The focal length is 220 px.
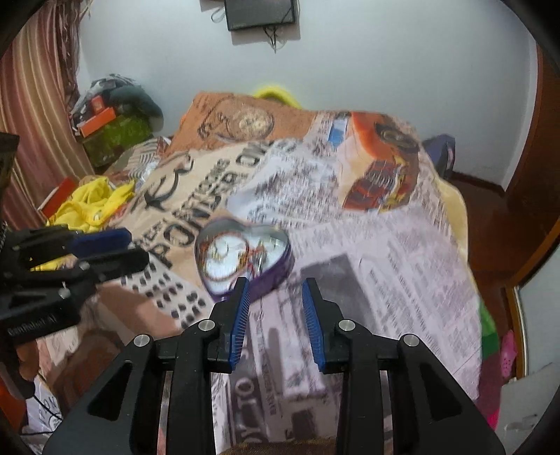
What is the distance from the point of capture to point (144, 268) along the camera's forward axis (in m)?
0.13

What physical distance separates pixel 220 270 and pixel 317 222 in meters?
0.13

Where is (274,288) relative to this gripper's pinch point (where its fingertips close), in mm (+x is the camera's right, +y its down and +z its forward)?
(0, 20, 81)

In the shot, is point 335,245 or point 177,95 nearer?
point 335,245

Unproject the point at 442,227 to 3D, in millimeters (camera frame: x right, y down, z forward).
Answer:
(268, -6, 263)

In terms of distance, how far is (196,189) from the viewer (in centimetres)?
31.9

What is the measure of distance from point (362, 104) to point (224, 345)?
4.724 feet

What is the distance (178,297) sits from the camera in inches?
8.08

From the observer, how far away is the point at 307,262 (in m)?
0.23

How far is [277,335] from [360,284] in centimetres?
9.4

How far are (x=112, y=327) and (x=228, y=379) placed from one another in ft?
0.39

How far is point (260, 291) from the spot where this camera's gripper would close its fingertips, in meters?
0.07

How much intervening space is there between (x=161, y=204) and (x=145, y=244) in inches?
3.10

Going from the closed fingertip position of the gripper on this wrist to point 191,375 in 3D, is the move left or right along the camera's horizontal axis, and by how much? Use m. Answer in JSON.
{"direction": "left", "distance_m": 0.026}

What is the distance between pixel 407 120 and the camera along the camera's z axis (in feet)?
3.51

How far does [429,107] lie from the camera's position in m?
0.94

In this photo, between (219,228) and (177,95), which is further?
(177,95)

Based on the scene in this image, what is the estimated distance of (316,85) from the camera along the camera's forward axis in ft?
3.54

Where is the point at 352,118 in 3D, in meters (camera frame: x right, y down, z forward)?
(0.258, -0.364, 0.598)

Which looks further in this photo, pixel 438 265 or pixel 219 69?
pixel 219 69

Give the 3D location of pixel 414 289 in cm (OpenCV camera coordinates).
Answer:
(14.7, 6.0, 18.2)

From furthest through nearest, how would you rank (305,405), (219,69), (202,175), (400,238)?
(219,69), (202,175), (400,238), (305,405)

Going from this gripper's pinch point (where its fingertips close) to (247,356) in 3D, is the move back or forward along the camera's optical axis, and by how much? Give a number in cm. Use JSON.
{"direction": "forward", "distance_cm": 3.0}

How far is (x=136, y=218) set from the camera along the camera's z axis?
0.27 m

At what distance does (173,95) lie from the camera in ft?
4.08

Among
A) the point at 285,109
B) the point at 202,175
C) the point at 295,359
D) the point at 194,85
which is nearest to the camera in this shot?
the point at 295,359

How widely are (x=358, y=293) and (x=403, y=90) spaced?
1387mm
